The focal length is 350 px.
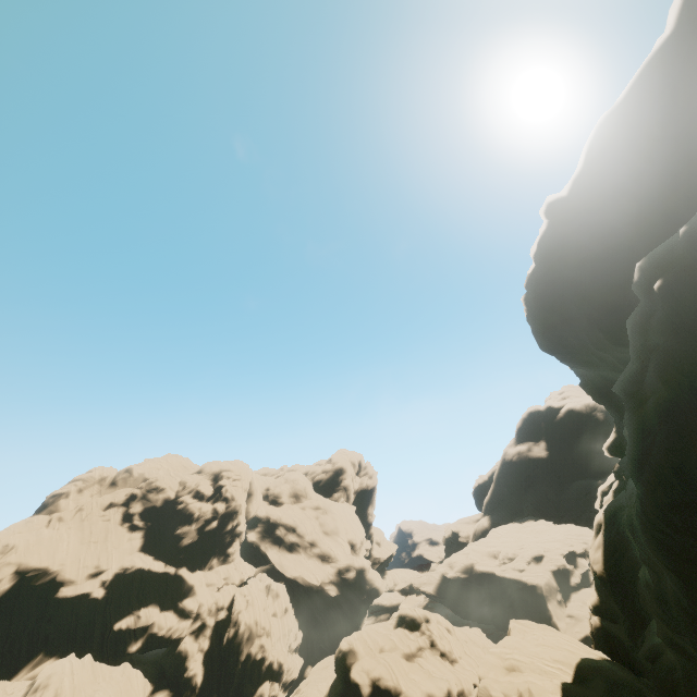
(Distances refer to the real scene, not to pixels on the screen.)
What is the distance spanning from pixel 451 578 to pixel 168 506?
182ft

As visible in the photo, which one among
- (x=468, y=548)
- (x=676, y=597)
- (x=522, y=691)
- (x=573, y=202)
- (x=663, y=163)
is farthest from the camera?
(x=468, y=548)

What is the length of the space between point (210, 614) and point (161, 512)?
19.9m

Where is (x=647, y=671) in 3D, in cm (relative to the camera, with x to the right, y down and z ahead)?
(2210, 2387, 2577)

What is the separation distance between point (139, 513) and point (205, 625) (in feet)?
71.3

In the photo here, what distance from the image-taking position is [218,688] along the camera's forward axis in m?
46.0

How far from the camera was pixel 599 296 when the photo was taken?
100 feet

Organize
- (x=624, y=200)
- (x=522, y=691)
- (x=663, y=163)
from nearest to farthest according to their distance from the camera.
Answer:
(x=522, y=691) → (x=663, y=163) → (x=624, y=200)

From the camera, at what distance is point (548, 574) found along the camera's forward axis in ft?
188

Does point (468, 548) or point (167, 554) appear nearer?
point (167, 554)

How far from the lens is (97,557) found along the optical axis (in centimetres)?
5056

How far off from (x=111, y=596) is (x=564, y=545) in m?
72.9

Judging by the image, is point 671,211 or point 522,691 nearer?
point 522,691

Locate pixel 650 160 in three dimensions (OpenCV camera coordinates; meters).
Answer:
(21.61, -13.43, 24.92)

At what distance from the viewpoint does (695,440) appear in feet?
30.3

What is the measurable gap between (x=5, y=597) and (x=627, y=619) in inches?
2587

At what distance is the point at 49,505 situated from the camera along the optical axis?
56844mm

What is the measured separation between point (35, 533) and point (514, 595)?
74534mm

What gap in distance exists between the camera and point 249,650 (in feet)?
164

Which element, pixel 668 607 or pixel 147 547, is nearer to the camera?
pixel 668 607

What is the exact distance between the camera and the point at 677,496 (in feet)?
30.1

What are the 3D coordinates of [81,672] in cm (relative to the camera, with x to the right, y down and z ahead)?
(-2863, 3469, 3731)

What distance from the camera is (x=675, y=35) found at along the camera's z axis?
2439cm
